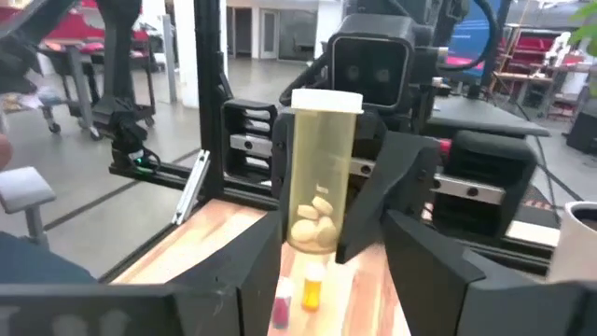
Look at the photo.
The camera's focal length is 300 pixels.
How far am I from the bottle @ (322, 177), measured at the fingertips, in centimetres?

1.6

